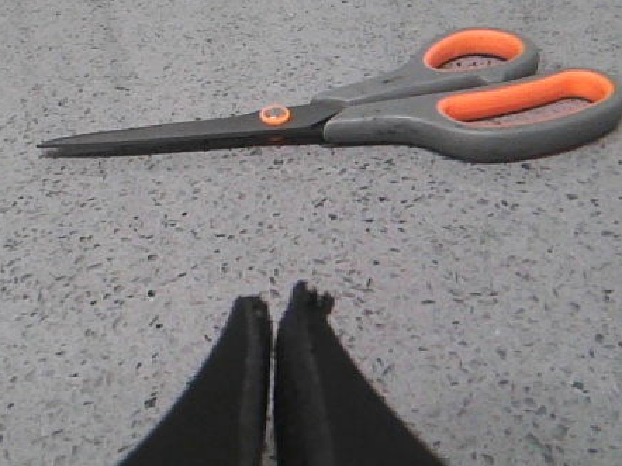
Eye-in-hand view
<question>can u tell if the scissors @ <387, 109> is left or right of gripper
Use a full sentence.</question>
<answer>With respect to the fingers, the scissors @ <387, 109> is located on the right.</answer>
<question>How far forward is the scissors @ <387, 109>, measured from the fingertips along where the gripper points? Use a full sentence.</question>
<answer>The along-axis distance from the fingertips to the scissors @ <387, 109> works out to 13.0 centimeters.</answer>
